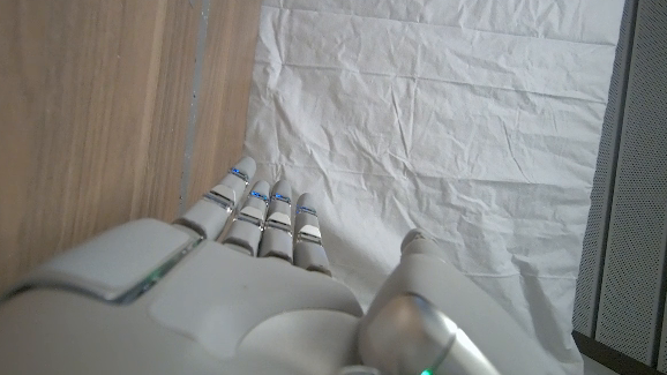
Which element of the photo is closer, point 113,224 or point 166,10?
point 113,224

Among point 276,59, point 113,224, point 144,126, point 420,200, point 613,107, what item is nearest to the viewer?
point 113,224

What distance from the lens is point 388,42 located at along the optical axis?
58.2cm

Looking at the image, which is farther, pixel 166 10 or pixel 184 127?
pixel 184 127

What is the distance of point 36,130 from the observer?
0.115m

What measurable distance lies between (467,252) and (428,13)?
0.506 metres

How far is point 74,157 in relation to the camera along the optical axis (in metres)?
0.138

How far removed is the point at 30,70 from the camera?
111 mm

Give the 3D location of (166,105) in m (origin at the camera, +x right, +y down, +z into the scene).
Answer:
(-0.154, -0.070, 0.229)

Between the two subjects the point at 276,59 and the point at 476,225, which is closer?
the point at 276,59

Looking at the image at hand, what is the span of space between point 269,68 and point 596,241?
1633 millimetres

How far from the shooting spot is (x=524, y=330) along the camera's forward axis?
2.094 feet

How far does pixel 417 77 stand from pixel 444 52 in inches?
3.26

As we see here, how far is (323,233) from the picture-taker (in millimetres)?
539

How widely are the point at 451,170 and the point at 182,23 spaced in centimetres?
55.8

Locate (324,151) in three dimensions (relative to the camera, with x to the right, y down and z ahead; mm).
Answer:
(-21, -71, 558)

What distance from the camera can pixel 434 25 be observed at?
596mm

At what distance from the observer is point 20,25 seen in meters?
0.105

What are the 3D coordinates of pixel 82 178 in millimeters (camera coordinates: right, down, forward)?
(-151, -5, 144)

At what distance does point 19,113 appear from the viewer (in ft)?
0.351

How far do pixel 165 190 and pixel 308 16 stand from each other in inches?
18.93

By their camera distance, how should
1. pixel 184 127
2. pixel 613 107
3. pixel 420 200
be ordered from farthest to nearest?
1. pixel 613 107
2. pixel 420 200
3. pixel 184 127

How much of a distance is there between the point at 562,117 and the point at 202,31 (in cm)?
76.9
